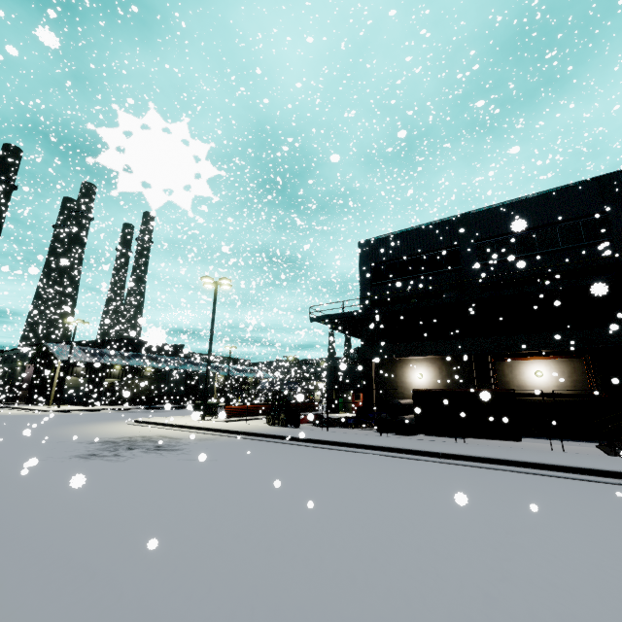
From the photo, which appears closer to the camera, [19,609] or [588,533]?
[19,609]

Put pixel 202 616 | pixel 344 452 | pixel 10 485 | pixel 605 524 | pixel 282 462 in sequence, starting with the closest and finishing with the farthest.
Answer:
1. pixel 202 616
2. pixel 605 524
3. pixel 10 485
4. pixel 282 462
5. pixel 344 452

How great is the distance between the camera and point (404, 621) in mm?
2965

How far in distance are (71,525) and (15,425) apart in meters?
20.6

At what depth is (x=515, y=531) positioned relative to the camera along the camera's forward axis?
16.5 ft

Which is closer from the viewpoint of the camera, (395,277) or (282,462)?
(282,462)

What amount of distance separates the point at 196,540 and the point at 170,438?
1143 centimetres

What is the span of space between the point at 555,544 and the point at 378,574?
9.56 ft

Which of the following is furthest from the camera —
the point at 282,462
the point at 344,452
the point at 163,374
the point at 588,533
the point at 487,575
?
the point at 163,374

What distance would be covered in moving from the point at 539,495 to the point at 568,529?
2.02 meters

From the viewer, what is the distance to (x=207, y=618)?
2971 mm

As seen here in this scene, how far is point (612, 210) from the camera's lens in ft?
59.8

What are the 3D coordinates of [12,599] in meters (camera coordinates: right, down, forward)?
(-3.08, 2.97, 3.21)

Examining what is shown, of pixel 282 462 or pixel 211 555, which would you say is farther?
pixel 282 462

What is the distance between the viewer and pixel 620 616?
122 inches

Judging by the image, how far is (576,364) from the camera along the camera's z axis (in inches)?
699

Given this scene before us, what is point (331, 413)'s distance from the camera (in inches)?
1298

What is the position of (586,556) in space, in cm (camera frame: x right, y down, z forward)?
(378, 337, 427)

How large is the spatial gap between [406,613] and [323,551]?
1436mm

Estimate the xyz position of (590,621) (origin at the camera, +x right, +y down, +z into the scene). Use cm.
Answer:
(270, 300, 300)

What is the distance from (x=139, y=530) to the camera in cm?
486

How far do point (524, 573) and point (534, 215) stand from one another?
2285 centimetres

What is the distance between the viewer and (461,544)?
455 cm
